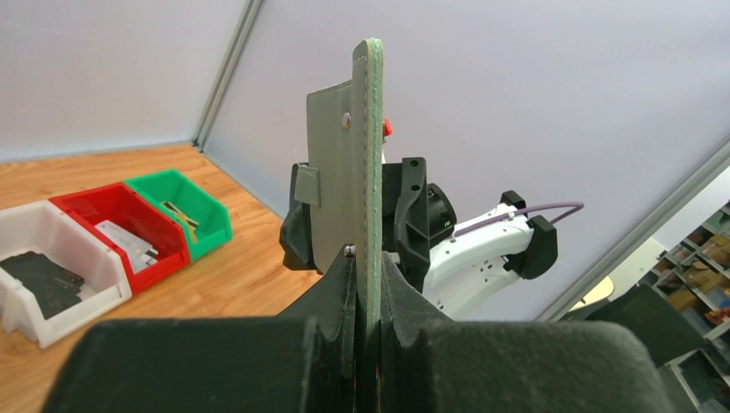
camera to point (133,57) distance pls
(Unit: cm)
74.5 cm
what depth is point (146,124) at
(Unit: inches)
34.9 in
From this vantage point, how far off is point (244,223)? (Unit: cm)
87.0 cm
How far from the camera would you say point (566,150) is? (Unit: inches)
30.4 in
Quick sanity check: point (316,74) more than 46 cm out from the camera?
Yes
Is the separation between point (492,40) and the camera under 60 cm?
No
